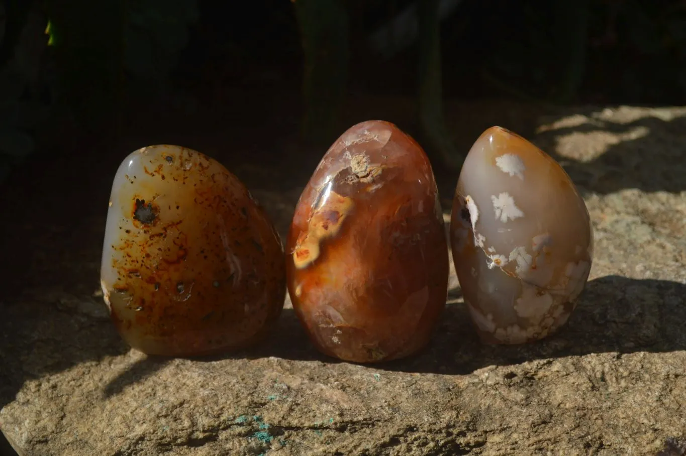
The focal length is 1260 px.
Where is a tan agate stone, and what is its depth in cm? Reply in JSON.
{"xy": [368, 248], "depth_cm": 41.0}
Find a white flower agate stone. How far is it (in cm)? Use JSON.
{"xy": [518, 240], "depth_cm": 41.1}
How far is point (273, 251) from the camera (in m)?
0.43
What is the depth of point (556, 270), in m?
0.41
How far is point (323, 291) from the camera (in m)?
0.41
